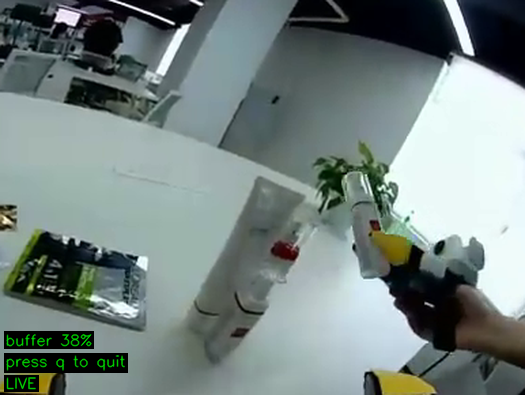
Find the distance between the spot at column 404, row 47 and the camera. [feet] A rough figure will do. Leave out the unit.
9
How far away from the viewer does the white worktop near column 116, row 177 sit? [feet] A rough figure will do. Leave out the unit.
2
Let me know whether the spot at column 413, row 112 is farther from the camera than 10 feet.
nope
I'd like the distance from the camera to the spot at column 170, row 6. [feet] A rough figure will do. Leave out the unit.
17
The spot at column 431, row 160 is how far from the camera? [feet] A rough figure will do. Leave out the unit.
8
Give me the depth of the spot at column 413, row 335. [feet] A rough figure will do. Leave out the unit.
2
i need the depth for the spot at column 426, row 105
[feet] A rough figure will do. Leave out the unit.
8
